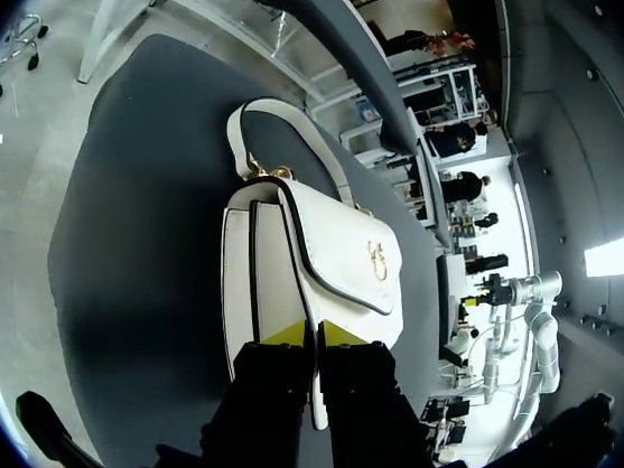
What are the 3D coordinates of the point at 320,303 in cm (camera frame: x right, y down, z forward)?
(0.4, 3.4, 11.1)

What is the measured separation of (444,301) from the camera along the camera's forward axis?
1.614 meters

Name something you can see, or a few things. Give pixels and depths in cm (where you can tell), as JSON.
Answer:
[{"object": "gold clasp", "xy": [379, 260]}, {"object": "bag", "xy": [314, 262], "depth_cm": 10.7}]

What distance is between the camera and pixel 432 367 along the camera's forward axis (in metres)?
0.750

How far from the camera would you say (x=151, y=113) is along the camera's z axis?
4.52 inches

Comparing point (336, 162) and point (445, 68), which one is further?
point (445, 68)

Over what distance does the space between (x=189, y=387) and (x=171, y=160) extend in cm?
14.2

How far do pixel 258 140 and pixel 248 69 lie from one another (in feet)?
5.007

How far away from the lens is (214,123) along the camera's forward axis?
0.518ft

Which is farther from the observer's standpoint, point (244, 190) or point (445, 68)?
point (445, 68)

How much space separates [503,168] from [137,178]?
5904mm

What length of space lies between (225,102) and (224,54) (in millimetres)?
1464

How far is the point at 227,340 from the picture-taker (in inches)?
5.11

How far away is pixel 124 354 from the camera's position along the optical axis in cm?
8.2

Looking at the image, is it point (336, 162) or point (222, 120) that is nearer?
point (222, 120)

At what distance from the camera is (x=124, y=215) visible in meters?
0.099

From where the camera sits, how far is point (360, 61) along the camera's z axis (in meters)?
0.634

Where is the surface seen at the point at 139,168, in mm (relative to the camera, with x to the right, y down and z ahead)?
(-101, -39, 108)
